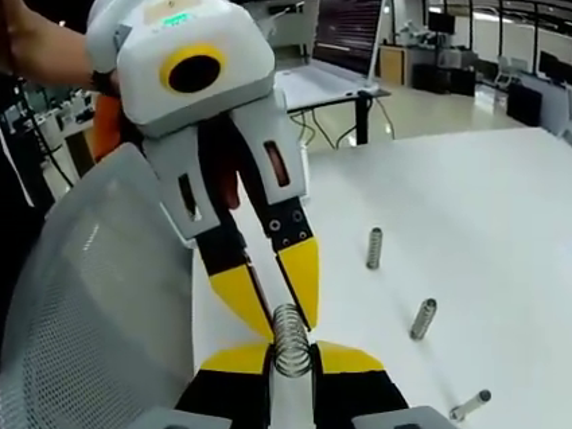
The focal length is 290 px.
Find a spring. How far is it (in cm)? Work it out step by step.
Pixel: (290, 330)
Opposite edges: (273, 342), (307, 339)
Apparent size = sqrt((307 - 273)^2 + (342 - 339)^2) = 34 px
Real size: about 1.5 cm
Distance = focal length * real size / apparent size = 290 * 1.5 / 34 = 12.8 cm
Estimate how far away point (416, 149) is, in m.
0.60
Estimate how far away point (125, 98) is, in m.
0.11
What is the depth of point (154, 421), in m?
0.05
